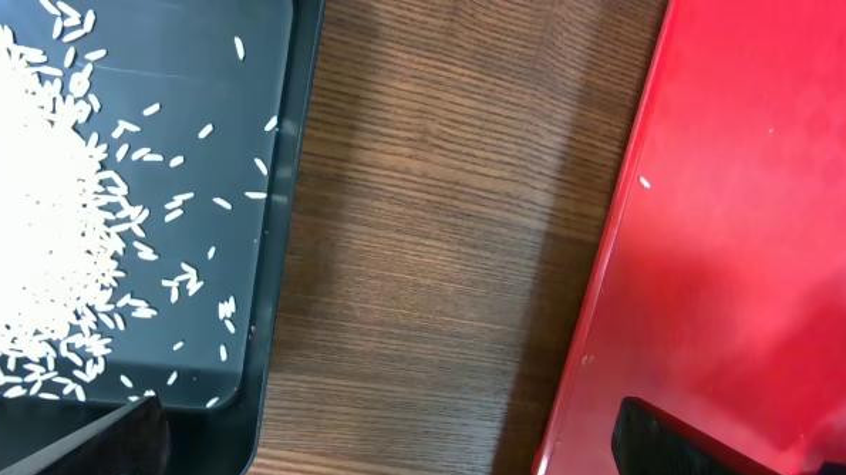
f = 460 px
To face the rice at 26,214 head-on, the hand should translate 12.4 centimetres to the left and 1.8 centimetres up.
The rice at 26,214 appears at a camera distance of 15.4 centimetres.
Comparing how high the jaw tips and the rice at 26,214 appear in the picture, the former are lower.
